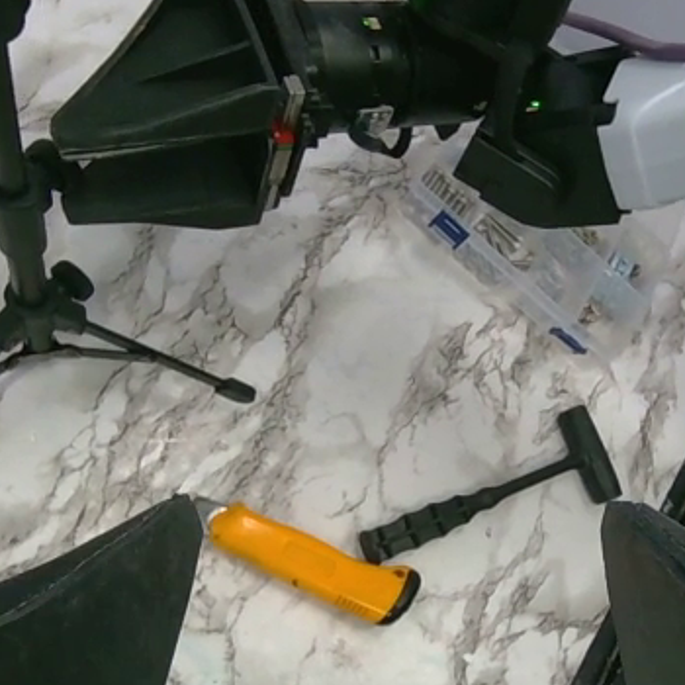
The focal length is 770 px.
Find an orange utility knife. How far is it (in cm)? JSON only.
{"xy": [361, 588], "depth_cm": 44.1}
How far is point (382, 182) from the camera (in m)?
0.563
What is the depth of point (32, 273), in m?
0.325
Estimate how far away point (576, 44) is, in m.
0.687
